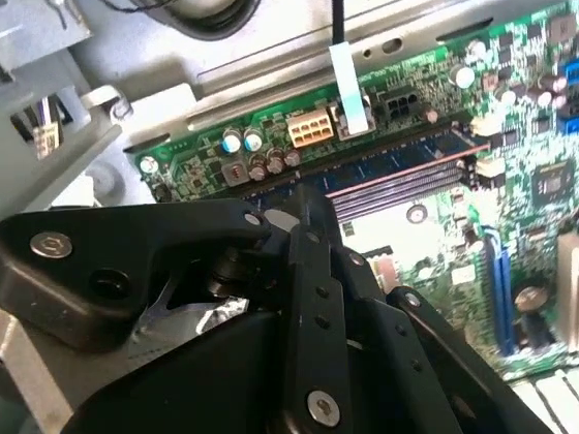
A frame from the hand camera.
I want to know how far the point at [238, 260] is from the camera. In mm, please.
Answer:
107
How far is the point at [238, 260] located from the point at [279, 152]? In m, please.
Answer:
0.093
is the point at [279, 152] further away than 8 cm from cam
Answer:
yes
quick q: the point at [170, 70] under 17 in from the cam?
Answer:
yes
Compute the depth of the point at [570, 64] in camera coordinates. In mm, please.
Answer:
177
